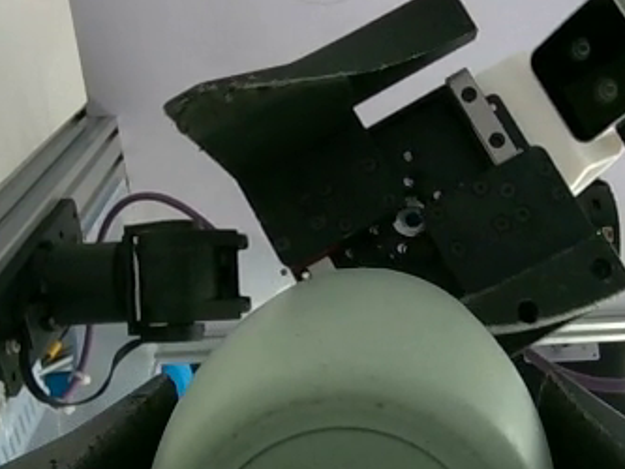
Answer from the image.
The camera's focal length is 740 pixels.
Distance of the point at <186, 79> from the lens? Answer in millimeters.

814mm

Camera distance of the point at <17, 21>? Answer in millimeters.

578mm

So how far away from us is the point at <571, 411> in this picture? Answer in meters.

0.115m

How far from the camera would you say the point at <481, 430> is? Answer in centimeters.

9.0cm

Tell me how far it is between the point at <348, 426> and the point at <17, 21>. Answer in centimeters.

56.8cm

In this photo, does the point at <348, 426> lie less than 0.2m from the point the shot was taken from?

Yes

